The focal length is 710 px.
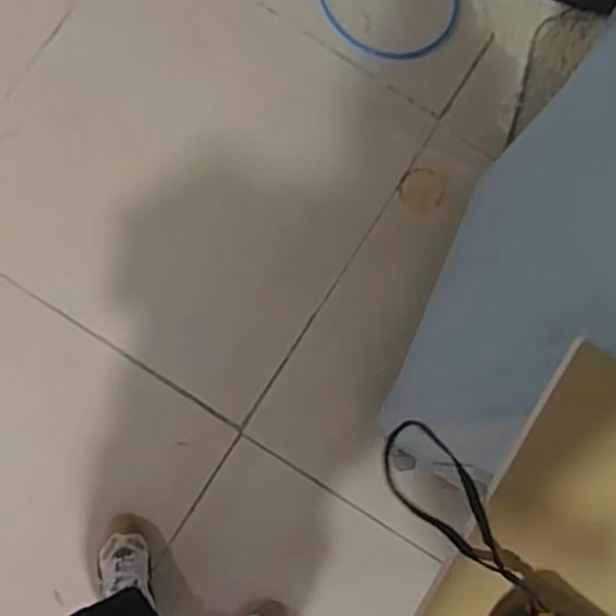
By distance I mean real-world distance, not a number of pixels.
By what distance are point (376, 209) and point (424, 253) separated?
14.2cm

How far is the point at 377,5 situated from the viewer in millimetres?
1621

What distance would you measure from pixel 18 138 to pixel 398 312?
2.930 ft

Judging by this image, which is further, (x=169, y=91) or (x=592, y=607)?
(x=169, y=91)

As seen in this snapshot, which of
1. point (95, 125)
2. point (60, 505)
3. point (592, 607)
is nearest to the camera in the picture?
point (592, 607)

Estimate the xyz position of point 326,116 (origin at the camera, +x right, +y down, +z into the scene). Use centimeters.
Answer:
(3.7, -40.6, 157.4)

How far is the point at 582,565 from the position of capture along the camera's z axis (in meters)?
0.40

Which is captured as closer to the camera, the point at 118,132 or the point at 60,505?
the point at 60,505

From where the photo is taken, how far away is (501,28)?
1649 mm

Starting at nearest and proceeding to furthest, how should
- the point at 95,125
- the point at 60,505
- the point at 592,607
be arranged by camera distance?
the point at 592,607 → the point at 60,505 → the point at 95,125

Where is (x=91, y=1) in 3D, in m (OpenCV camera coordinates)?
(-0.481, -0.671, 1.625)

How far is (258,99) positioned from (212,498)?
857 millimetres

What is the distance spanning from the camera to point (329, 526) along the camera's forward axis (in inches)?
55.75

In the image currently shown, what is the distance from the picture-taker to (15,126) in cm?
154.1

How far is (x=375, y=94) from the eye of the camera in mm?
1601

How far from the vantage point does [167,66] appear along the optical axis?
1.60 m

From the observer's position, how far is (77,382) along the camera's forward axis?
1.44 metres

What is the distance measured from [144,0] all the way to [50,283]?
669 mm

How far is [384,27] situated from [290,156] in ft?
1.17

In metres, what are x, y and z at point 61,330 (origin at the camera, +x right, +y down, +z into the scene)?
(-0.513, 0.049, 1.450)

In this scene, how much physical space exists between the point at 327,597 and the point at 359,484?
23.6 centimetres

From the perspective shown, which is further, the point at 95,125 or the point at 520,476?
the point at 95,125

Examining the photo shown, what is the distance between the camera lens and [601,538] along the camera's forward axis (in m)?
0.41
